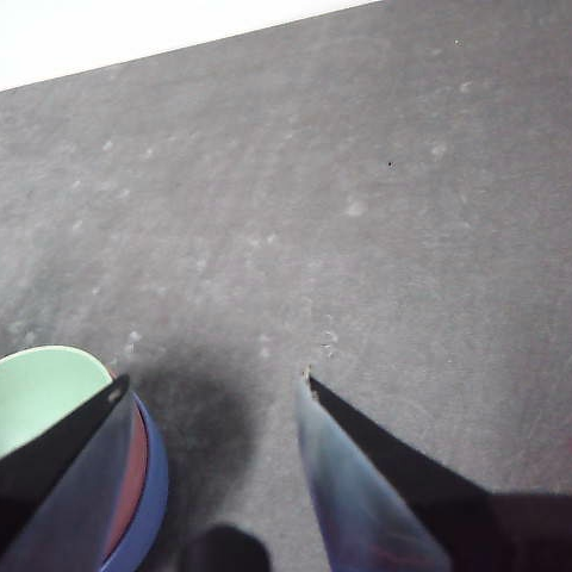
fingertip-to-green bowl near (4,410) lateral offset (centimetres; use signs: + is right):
-14
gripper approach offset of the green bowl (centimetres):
21
